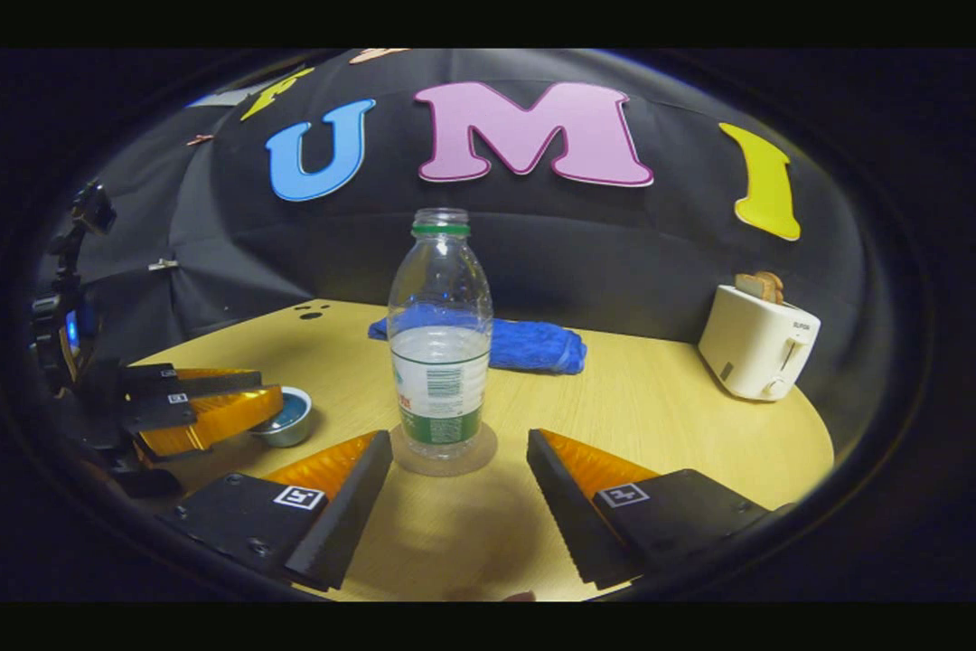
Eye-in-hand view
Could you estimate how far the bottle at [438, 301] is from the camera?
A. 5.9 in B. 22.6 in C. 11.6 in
A
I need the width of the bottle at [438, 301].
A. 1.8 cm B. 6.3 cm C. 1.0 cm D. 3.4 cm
B
